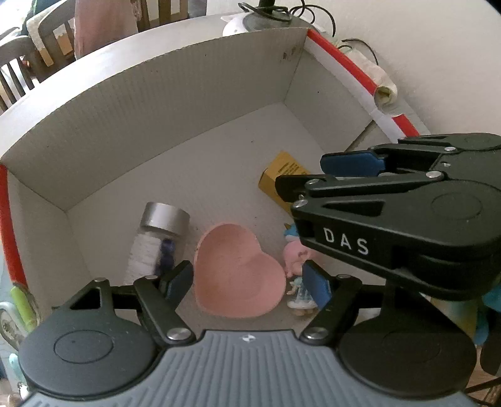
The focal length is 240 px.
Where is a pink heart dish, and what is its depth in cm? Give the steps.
Pixel: (239, 272)
Endpoints: (240, 225), (240, 318)
Apparent span = 318 − 225 = 93 px
Actual span ≈ 7.0 cm
Depth = focal length × actual span ÷ apparent span = 240 × 7.0 ÷ 93 = 18.1 cm
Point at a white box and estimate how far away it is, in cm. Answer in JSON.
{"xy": [163, 103], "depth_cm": 16.2}
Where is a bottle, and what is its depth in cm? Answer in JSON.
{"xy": [157, 237], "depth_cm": 15.4}
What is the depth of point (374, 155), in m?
0.125
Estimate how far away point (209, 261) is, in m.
0.169
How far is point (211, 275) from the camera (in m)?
0.166
